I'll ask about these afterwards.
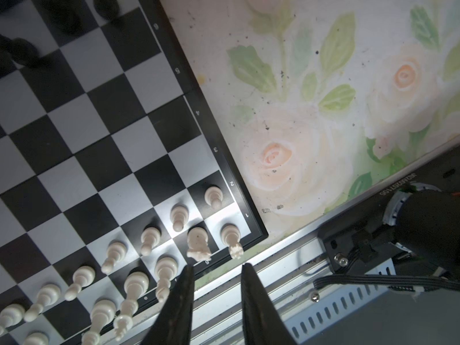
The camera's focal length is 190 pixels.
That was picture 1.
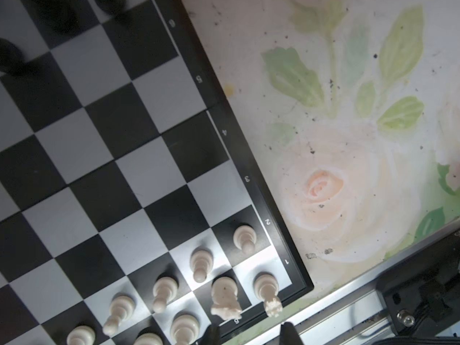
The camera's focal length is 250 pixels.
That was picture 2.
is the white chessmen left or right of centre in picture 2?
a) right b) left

b

